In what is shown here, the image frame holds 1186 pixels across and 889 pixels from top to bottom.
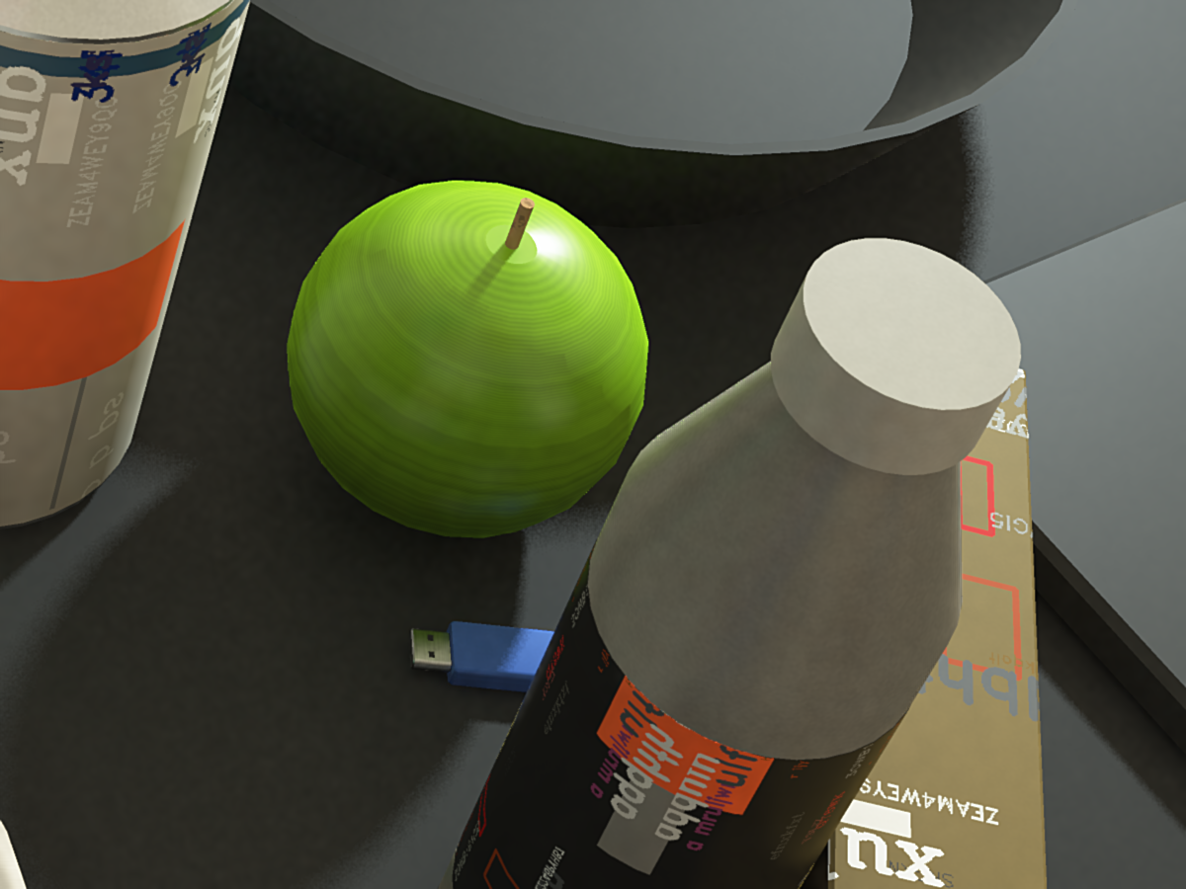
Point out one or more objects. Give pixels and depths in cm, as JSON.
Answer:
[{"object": "bottle", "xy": [758, 600], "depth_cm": 40.4}]

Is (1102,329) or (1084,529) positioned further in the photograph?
(1102,329)

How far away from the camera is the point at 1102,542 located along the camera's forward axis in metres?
0.58

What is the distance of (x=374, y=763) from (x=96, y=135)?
12.4 centimetres

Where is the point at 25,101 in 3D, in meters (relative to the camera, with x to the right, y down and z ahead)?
(-0.083, -0.050, 0.445)

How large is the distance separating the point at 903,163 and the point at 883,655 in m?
0.27

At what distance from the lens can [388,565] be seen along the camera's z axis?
21.47 inches

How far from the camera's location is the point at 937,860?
0.47m

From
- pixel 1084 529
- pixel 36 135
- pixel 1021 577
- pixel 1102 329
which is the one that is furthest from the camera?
pixel 1102 329

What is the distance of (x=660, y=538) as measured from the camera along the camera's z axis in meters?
0.41

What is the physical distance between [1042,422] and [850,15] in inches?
5.03

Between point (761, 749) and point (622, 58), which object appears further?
point (622, 58)

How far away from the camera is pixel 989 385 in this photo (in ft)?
1.28

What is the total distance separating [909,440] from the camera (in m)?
0.39

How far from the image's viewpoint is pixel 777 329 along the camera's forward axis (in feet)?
2.02

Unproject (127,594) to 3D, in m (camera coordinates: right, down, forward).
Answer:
(-0.080, 0.026, 0.524)

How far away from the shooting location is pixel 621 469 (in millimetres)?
577

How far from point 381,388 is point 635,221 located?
11.9 cm
